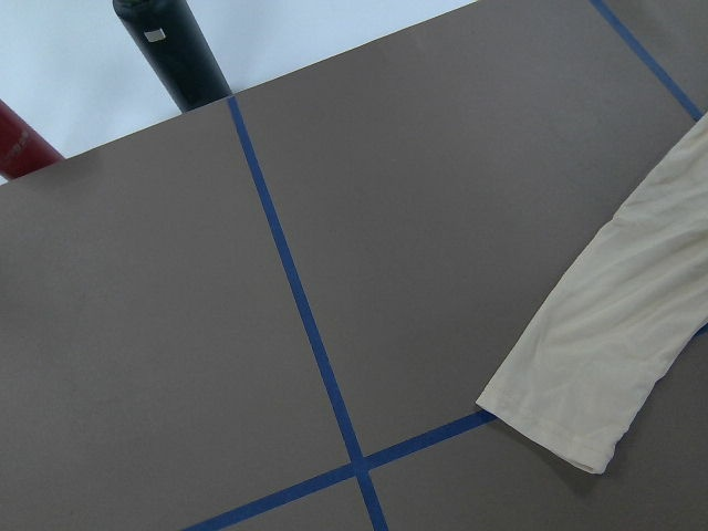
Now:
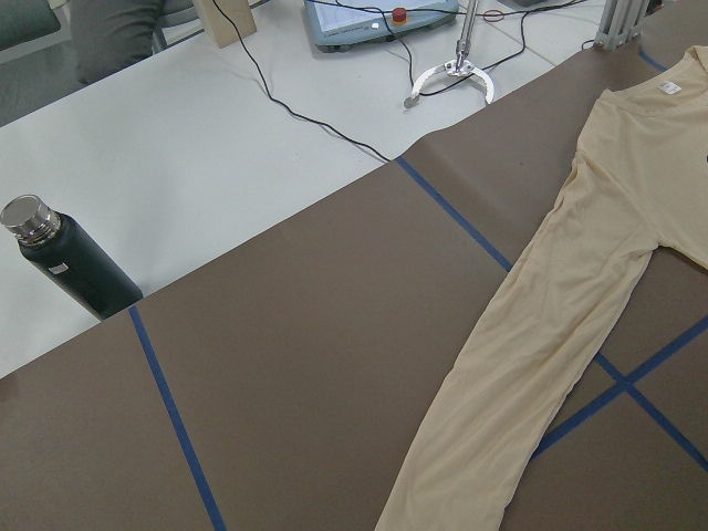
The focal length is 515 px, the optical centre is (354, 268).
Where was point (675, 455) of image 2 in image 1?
out of view
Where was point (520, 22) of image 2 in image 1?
out of view
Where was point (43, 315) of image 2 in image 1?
[124, 103]
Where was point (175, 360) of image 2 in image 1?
[277, 160]
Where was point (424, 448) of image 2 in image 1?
[565, 300]
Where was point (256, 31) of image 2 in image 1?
out of view
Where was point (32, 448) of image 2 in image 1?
[114, 230]
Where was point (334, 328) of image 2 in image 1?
[469, 151]
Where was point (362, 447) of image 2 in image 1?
[489, 287]
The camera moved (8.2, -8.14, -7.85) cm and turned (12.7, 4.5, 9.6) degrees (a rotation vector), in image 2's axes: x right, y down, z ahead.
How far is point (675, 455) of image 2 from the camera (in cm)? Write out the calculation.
Same point in image 1: out of view, so can't triangulate
Estimated depth ≈ 46.6 cm
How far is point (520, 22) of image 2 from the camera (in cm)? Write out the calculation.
Same point in image 1: out of view, so can't triangulate
Estimated depth ≈ 101.7 cm
